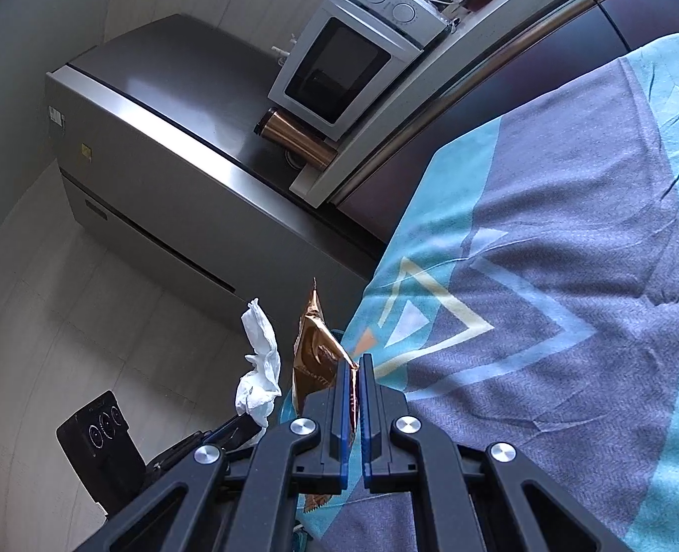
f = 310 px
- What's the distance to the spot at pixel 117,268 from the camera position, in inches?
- Around 49.1 in.
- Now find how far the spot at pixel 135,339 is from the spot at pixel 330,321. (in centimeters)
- Around 96.9 cm.
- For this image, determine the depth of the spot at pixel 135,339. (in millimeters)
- Around 1201 mm.
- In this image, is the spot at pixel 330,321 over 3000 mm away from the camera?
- No.
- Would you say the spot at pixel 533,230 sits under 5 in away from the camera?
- No.
